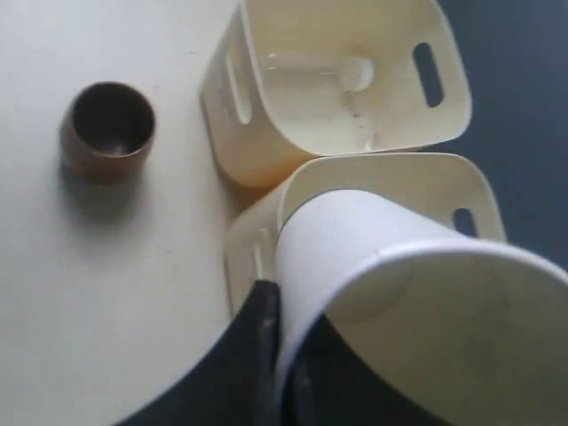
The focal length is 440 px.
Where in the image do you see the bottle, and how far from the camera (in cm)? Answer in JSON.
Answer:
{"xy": [319, 70], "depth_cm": 55.8}

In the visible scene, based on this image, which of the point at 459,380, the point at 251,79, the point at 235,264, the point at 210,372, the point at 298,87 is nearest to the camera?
the point at 210,372

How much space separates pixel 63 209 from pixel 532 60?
713 millimetres

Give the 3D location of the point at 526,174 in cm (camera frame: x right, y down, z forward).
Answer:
(39.3, -3.2, 71.2)

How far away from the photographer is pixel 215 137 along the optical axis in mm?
450

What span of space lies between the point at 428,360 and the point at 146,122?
0.300 meters

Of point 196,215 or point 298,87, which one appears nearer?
point 196,215

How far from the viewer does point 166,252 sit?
1.360ft

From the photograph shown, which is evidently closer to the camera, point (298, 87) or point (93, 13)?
point (93, 13)

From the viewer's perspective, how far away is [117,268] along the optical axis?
39.1 centimetres

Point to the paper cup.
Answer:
(355, 239)

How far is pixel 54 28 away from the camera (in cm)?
41.9

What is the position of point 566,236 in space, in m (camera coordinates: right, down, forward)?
(0.442, 0.066, 0.687)

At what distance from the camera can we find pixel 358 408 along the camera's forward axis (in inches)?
2.48

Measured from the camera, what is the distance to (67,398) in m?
0.351

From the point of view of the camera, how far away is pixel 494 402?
0.131 meters

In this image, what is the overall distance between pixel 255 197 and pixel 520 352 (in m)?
0.360

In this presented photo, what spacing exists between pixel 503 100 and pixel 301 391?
775mm

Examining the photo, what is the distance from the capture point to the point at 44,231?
37.2 centimetres
